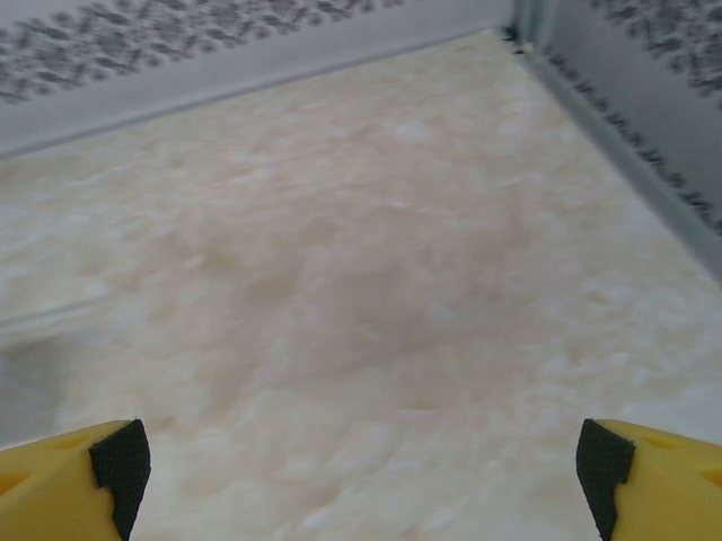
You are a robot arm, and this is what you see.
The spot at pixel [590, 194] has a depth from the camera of 35.7 centimetres.
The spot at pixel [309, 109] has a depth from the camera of 46.0 centimetres.
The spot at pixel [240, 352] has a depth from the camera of 31.3 centimetres.
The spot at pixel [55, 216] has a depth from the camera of 41.2 centimetres.
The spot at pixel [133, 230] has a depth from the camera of 39.1 centimetres.
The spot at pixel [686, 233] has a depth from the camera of 33.1 centimetres.
